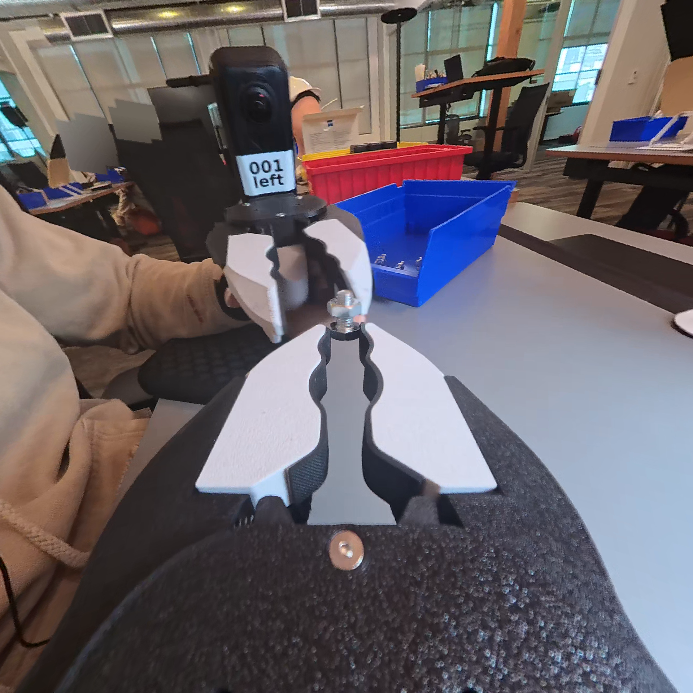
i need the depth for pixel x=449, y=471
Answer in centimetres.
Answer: 6.6 cm
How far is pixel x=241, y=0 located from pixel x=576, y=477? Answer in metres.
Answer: 7.199 m
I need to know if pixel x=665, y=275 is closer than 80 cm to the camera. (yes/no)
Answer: yes
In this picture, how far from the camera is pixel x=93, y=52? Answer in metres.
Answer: 4.792 m
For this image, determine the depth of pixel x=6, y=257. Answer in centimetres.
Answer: 25.8 cm
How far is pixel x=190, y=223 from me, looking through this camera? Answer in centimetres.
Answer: 103.7 cm
